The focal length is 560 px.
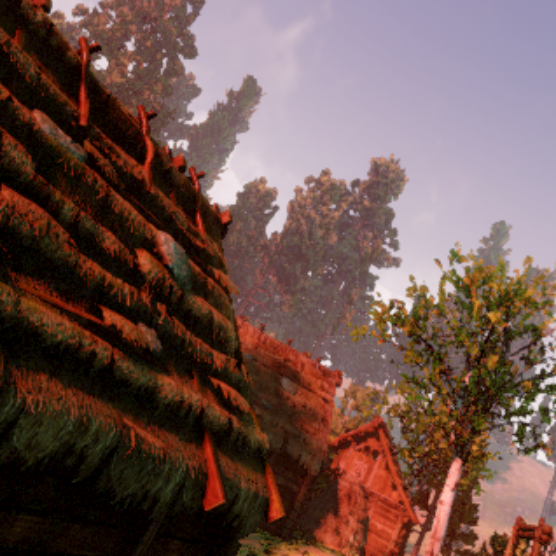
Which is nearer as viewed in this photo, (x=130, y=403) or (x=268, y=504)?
(x=130, y=403)

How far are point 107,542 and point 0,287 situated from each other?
3715mm

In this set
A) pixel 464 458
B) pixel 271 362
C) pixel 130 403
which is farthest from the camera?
pixel 271 362

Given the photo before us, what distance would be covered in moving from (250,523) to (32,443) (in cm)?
483

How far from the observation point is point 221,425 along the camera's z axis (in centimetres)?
891

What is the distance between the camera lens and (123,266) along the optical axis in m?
8.30

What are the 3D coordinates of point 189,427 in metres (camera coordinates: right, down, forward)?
(-1.13, 1.94, 8.33)

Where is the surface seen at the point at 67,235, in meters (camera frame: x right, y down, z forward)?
(-2.45, -0.58, 7.00)

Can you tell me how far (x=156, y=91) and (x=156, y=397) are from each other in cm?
7551

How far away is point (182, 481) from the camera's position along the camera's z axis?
7.73m

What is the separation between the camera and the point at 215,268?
1166 cm

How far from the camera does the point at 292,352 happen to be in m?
31.9

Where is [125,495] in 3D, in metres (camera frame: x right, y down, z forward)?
(-1.64, 2.34, 7.05)

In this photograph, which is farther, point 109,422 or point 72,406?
point 109,422

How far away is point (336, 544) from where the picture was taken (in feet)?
90.1

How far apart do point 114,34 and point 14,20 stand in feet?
255

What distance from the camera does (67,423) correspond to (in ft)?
19.8

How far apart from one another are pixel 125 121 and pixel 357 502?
23.7 metres

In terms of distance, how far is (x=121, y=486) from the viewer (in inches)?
274

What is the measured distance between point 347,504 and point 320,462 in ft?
8.94

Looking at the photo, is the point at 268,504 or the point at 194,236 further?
the point at 194,236

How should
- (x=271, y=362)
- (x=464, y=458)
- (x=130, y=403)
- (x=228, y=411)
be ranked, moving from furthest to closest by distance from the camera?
(x=271, y=362), (x=464, y=458), (x=228, y=411), (x=130, y=403)

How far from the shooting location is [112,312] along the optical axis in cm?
734
